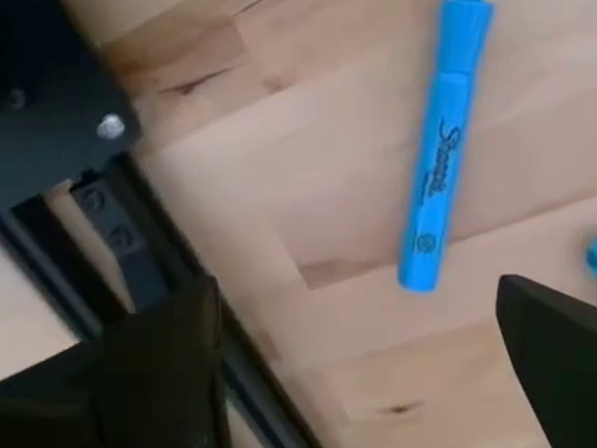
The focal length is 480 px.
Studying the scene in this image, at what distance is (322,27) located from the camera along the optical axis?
0.18 meters

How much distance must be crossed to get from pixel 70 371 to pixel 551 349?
0.257ft

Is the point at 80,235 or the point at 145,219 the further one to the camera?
the point at 80,235

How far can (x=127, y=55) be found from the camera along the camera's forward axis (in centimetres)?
19.8

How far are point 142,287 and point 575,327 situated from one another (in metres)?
0.18

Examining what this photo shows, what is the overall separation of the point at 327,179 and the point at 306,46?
57 millimetres

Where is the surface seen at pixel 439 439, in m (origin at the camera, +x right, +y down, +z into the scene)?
(0.083, 0.127, 0.277)

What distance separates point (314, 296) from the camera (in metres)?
0.24

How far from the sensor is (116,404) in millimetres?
63

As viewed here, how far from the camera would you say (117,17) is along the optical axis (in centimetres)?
19.1

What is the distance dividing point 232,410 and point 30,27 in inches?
8.44

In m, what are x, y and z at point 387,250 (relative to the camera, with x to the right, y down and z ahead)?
(0.042, 0.012, 0.224)

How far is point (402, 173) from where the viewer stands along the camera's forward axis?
20.5 cm

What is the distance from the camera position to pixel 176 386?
8.2 cm

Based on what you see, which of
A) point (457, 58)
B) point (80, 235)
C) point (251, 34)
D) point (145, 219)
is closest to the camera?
point (457, 58)

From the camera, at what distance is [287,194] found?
217 mm

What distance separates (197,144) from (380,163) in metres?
0.08

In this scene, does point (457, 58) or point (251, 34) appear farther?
point (251, 34)

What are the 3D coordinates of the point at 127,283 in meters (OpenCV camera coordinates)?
(-0.075, 0.026, 0.214)

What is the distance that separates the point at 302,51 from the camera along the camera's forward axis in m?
0.19

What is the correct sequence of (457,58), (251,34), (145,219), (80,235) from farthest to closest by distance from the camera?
(80,235) > (145,219) > (251,34) > (457,58)

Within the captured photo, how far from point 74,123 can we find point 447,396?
0.745ft

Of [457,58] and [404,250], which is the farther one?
[404,250]
